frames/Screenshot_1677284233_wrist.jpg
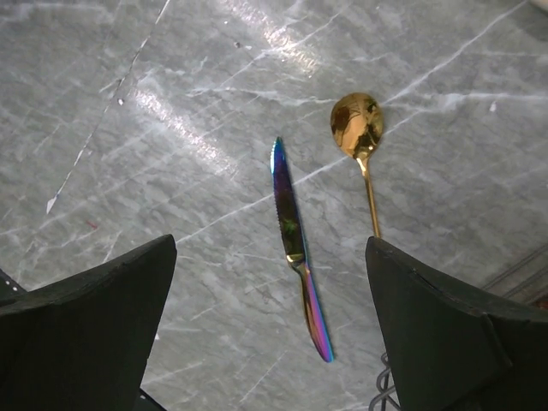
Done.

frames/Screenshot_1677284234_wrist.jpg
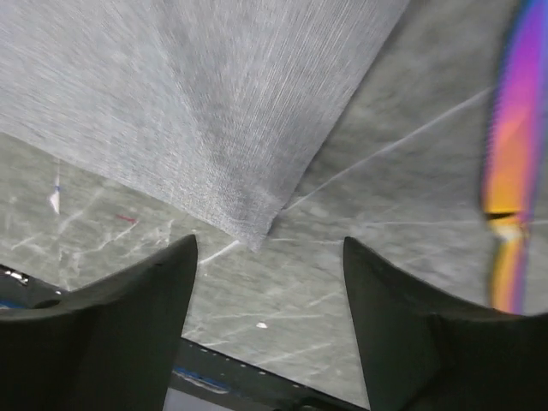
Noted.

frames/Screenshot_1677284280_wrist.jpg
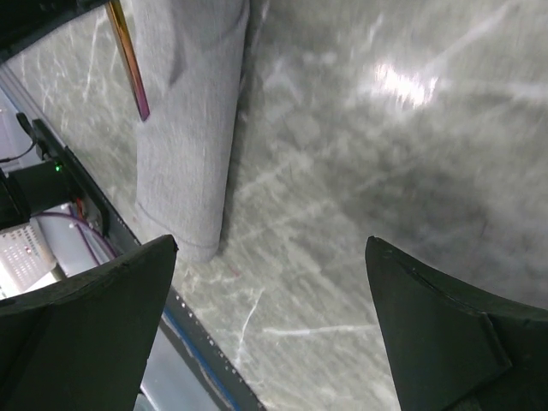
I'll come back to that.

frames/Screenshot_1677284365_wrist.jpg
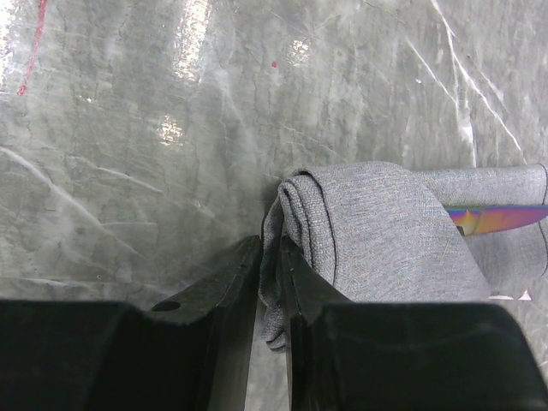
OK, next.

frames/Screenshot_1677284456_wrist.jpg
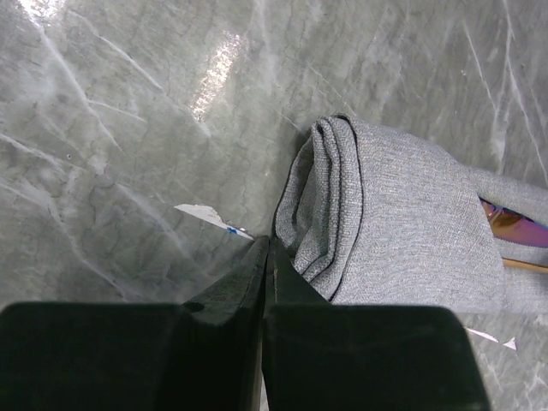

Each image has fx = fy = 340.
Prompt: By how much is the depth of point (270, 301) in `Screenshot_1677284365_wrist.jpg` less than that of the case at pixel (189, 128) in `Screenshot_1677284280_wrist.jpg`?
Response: 0.048 m

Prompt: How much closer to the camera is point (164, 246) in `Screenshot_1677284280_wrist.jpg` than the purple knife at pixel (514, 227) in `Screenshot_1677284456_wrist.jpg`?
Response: 0.062 m

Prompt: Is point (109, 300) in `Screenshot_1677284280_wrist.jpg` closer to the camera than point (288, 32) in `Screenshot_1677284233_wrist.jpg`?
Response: yes

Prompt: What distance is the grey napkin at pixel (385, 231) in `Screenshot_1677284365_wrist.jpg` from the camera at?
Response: 0.161 m

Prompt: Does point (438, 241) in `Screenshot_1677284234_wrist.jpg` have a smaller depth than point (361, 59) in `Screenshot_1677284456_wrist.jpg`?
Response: no

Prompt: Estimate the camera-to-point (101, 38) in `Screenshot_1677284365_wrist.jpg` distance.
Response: 0.111 m

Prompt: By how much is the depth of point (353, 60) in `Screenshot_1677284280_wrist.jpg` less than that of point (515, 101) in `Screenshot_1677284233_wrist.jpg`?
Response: 0.111 m

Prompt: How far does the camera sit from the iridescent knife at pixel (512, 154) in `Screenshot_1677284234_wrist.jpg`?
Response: 0.147 m

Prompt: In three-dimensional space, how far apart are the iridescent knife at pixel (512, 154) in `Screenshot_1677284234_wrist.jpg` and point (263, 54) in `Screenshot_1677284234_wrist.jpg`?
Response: 0.117 m

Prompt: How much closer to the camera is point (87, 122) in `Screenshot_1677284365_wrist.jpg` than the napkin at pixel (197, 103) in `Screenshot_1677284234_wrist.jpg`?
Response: 0.048 m

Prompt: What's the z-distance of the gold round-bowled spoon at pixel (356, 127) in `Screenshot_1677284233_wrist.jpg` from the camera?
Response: 0.254 m

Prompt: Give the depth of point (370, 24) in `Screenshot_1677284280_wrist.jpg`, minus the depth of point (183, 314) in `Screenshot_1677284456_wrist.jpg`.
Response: 0.091 m

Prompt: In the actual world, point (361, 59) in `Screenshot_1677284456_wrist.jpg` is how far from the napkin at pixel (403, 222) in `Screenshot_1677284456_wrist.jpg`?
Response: 0.075 m

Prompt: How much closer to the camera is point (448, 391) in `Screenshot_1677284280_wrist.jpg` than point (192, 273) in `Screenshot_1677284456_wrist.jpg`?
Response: 0.063 m

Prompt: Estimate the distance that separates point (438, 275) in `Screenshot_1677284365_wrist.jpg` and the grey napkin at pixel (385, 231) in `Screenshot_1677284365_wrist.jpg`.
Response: 0.058 m

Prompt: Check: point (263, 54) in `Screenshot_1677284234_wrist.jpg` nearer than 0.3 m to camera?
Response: yes

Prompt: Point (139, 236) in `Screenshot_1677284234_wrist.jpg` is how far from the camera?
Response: 0.233 m

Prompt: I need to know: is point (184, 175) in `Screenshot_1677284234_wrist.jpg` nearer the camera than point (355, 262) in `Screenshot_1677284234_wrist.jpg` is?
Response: no

